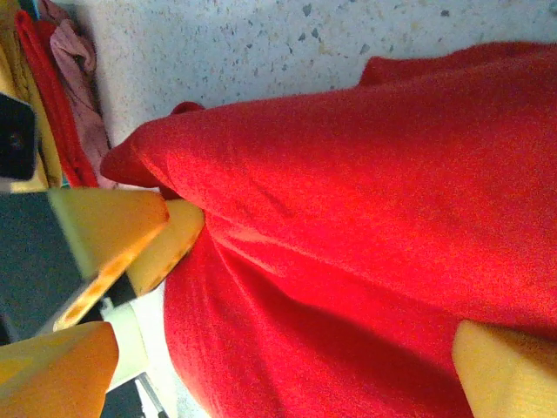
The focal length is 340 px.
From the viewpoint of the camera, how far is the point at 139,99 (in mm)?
274

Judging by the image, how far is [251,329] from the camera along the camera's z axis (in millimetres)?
159

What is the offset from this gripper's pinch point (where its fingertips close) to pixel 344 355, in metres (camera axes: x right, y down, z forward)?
(0.022, 0.016, 0.028)

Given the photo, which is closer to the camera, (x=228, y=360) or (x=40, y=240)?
(x=40, y=240)

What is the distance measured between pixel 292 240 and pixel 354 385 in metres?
0.054

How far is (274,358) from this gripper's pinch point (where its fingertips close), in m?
0.058

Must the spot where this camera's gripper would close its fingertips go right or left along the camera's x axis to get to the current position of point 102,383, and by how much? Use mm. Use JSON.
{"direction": "left", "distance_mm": 48}

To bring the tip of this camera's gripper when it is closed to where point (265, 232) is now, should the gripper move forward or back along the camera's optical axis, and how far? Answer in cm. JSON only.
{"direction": "forward", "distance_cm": 2.6}

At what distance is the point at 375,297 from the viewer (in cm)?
11.7

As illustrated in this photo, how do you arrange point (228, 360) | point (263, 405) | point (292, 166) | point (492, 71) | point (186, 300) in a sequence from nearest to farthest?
point (492, 71), point (292, 166), point (263, 405), point (228, 360), point (186, 300)

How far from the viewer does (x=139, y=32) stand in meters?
0.240

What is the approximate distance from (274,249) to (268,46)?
0.083 meters

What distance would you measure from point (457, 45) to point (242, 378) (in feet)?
0.514

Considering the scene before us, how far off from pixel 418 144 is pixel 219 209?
0.075m

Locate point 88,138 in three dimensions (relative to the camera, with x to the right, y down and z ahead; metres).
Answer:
(-0.206, -0.080, 0.364)

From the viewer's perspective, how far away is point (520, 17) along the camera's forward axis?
0.074 m

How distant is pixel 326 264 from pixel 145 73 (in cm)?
20.8

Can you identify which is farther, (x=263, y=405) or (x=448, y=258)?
(x=263, y=405)

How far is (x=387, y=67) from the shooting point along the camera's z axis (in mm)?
98

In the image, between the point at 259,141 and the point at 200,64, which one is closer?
the point at 259,141

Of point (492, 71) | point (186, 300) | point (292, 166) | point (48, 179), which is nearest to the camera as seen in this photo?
point (492, 71)

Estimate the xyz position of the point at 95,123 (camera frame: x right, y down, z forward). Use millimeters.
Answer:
(-203, -98, 373)

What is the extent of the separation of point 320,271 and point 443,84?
0.252ft

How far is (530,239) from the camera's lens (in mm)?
71

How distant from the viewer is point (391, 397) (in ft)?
0.349

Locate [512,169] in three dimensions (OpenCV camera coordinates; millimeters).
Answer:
(48, -9, 70)

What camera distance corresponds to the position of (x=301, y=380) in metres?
0.131
